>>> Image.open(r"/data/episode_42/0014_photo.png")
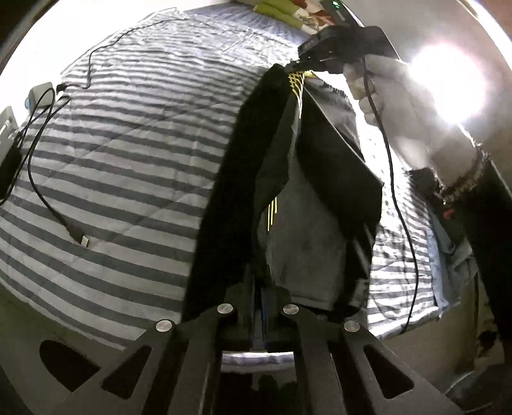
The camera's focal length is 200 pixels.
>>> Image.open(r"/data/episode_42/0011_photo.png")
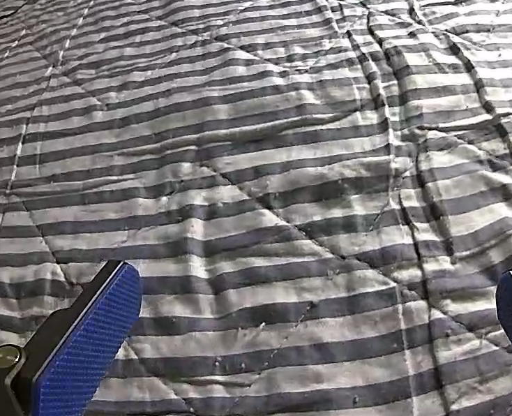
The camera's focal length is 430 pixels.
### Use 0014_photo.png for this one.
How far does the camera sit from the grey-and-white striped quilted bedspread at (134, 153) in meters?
About 0.181 meters.

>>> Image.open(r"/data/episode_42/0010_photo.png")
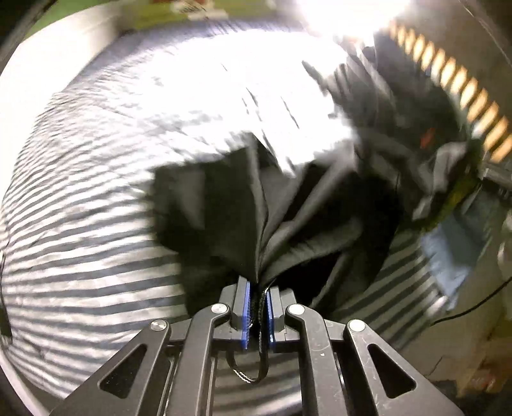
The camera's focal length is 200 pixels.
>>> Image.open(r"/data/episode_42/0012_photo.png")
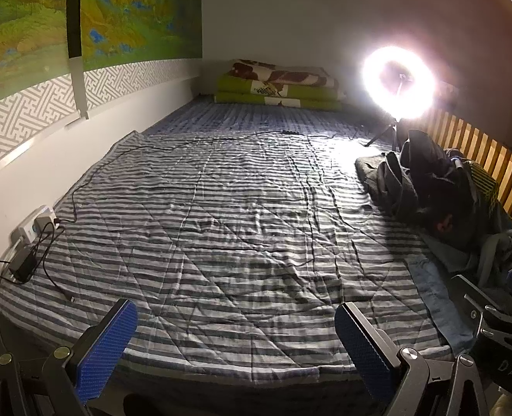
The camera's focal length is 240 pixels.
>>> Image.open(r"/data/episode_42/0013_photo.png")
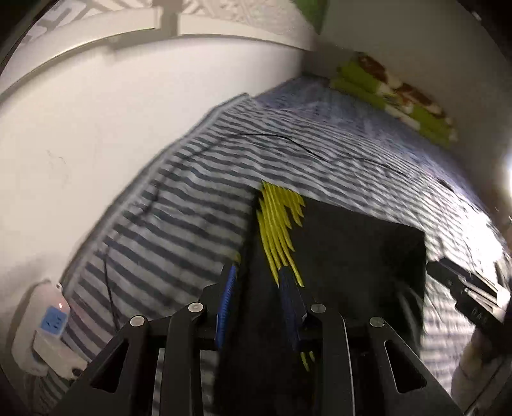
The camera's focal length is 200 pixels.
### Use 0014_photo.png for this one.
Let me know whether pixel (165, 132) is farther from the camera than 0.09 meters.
Yes.

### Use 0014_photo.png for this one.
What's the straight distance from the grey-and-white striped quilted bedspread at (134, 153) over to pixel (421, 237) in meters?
About 0.606 meters.

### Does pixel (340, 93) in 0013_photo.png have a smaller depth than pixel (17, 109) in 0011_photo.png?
No.

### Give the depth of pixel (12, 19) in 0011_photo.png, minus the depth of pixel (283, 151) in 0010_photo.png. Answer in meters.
0.233 meters.

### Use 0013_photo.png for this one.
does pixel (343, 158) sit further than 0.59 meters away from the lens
No.

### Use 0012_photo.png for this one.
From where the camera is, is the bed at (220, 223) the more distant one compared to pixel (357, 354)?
Yes.

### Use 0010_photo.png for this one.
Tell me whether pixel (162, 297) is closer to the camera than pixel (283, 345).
No.

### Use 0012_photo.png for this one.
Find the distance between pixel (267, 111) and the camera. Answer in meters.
About 1.392 meters.

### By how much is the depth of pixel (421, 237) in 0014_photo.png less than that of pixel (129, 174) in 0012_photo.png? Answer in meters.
0.326 meters.

